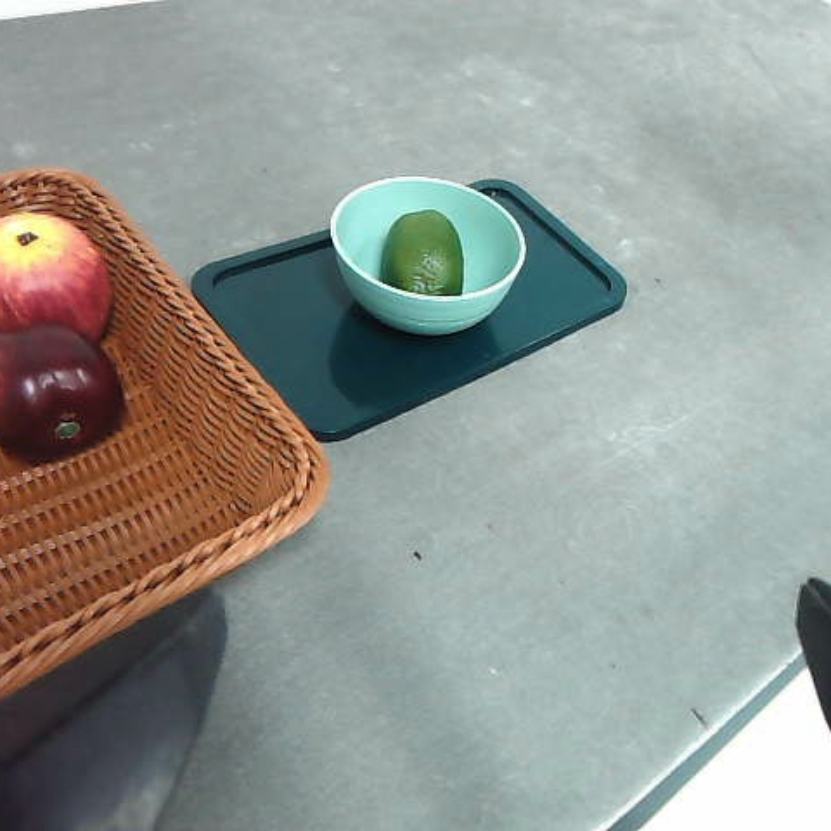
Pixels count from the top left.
Please estimate how far the avocado lies ahead of the gripper tips along its pointing axis. (in centimeters) 39.0 cm
Robot, is the apple at x=30, y=269 under 30 cm from your finger tips? Return a boolean. False
The dark tray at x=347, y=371 sits on which side of the fingers, left or right? Left
